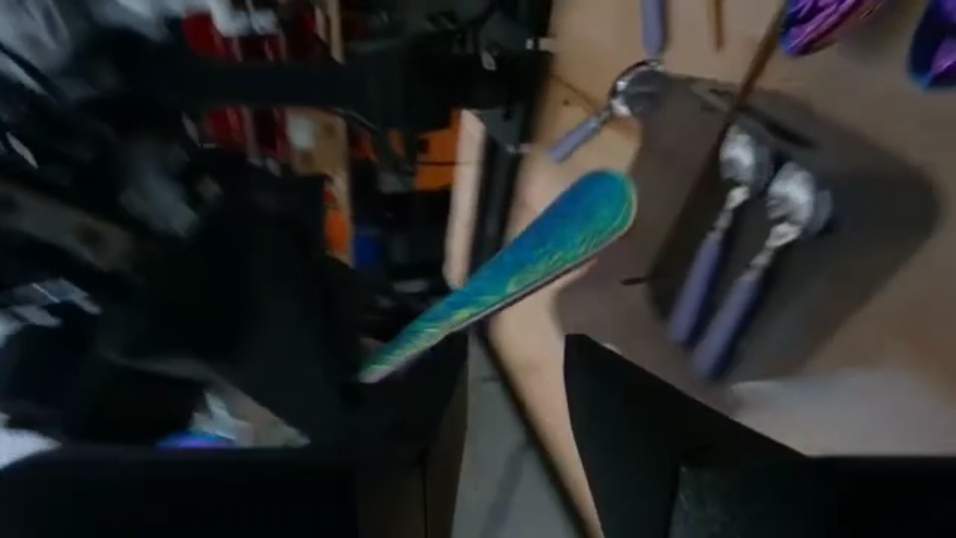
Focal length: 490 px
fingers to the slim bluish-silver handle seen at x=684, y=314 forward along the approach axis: 21.1 centimetres
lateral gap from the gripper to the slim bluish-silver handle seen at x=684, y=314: right by 13.2 centimetres
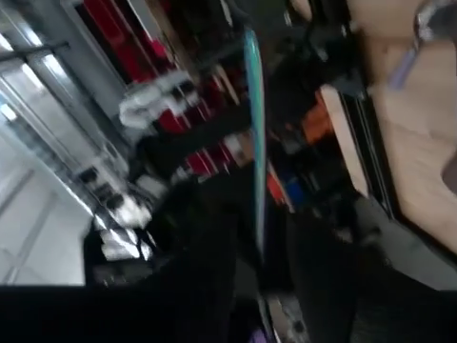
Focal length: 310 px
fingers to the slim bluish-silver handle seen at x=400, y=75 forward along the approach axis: 34.5 centimetres
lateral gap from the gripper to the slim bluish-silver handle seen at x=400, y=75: right by 21.1 centimetres
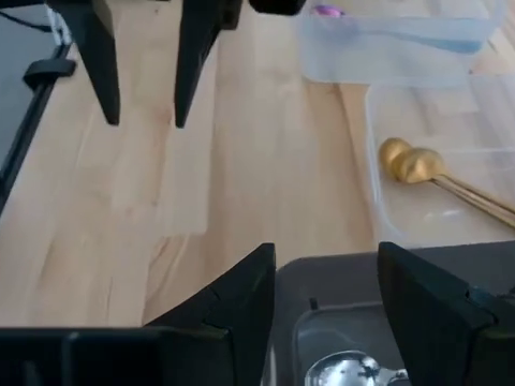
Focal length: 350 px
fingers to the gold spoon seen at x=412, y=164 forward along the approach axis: 19.7 centimetres
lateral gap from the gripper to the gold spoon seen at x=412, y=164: right by 8.8 centimetres
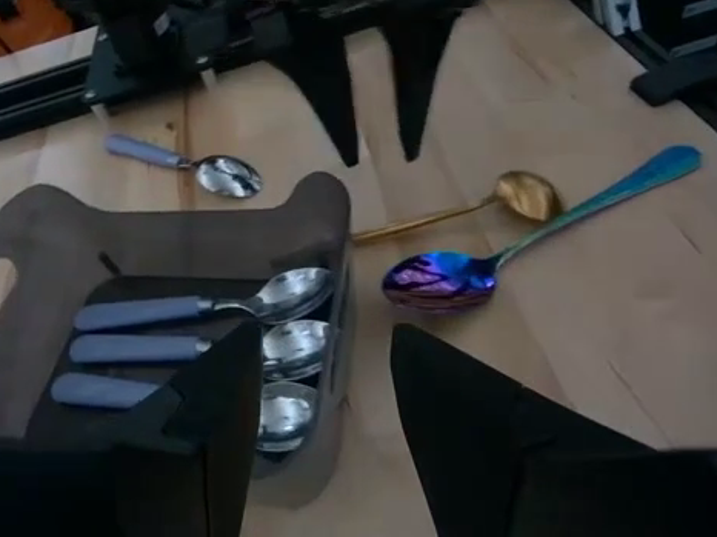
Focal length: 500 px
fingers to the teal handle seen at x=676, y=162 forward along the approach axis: 18.9 centimetres
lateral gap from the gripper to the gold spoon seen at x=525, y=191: right by 12.4 centimetres
